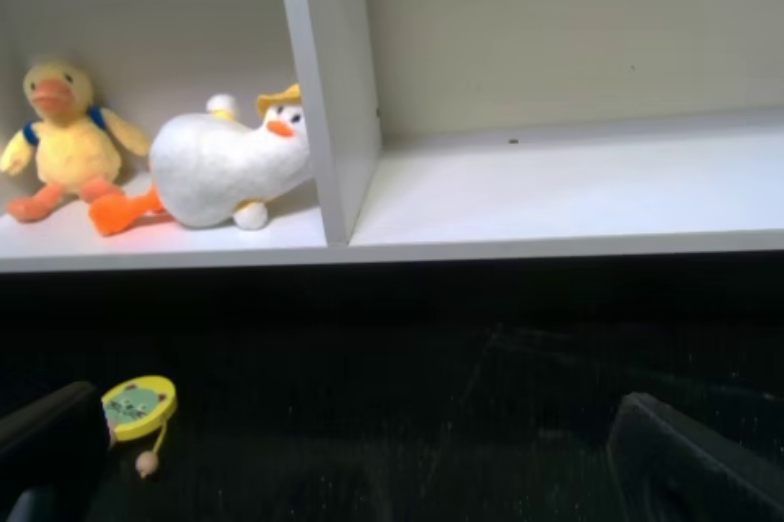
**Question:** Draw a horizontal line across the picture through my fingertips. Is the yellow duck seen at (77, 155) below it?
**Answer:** no

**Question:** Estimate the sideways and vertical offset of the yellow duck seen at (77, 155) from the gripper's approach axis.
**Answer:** left: 23 cm, down: 7 cm

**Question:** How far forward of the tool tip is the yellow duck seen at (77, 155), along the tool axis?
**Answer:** approximately 32 cm

